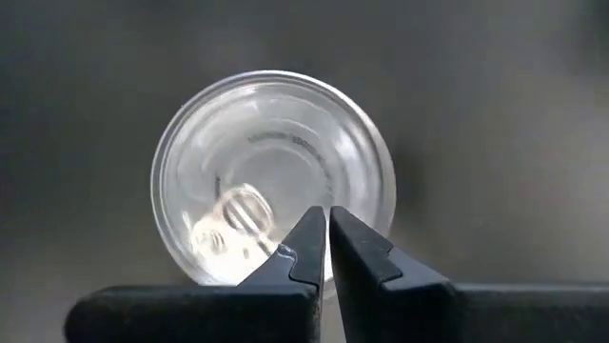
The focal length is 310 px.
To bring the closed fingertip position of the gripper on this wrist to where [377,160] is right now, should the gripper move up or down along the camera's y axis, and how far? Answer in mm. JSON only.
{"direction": "up", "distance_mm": 23}

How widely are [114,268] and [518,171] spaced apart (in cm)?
20.2

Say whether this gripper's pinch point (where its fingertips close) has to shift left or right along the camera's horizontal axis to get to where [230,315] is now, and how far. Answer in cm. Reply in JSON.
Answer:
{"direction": "left", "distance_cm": 1.9}

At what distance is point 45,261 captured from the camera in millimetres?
152

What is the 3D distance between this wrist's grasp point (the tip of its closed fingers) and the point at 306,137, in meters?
0.043

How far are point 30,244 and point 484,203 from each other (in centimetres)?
22.2

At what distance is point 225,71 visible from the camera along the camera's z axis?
138mm

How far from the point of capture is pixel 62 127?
0.141 m

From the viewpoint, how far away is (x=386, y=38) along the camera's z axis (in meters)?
0.137

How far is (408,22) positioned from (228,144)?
0.313 feet

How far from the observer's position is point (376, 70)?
139 millimetres

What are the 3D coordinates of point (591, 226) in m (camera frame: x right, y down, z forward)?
(0.142, 0.027, 0.152)

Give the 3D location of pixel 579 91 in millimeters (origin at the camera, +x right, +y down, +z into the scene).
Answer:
(127, -37, 141)

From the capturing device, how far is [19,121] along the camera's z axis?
0.141 m

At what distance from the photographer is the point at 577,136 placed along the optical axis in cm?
14.5

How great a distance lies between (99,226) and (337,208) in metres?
0.120

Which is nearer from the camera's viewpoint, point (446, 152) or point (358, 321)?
point (358, 321)

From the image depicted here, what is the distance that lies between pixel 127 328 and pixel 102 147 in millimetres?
134

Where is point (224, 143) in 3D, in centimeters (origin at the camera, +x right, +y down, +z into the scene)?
(-3.5, -1.2, 13.5)

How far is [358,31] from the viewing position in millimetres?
136

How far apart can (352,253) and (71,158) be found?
5.56 inches

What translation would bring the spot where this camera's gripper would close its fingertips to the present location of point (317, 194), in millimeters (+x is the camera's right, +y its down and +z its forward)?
(-5, -8, 28)

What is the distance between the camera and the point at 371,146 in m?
0.136
